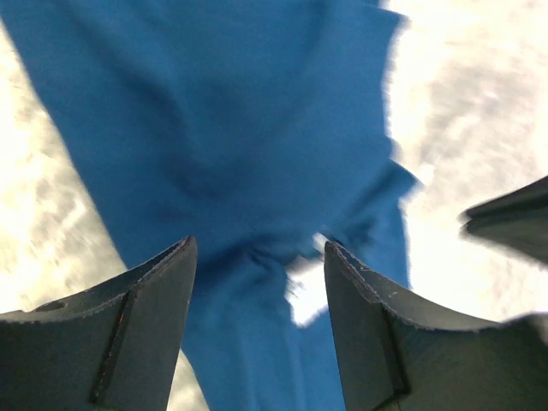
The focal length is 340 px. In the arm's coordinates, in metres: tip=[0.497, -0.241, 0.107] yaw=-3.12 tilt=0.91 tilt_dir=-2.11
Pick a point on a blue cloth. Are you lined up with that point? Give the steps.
Blue cloth: at (219, 122)
Where the gripper would land, going straight down: (196, 219)
Error right in the image ≈ 0.014 m
Error up in the image ≈ 0.061 m
Image right, in the arm's axes = (cos(yaw), sin(yaw)) = (cos(-3.12), sin(-3.12)) = (-1.000, -0.022)
Image up, in the arm's axes = (-sin(yaw), cos(yaw)) = (0.022, -1.000)
Move = error right × image right + error up × image up = 0.014 × (-1.000, -0.022) + 0.061 × (0.022, -1.000) = (-0.013, -0.061) m
Goal = tip + move = (0.497, -0.241) + (-0.013, -0.061) = (0.484, -0.302) m
Length of the move = √((-0.013)² + (-0.061)²) = 0.062 m
Lined up (within 0.02 m)? 0.062 ≥ 0.02, so no
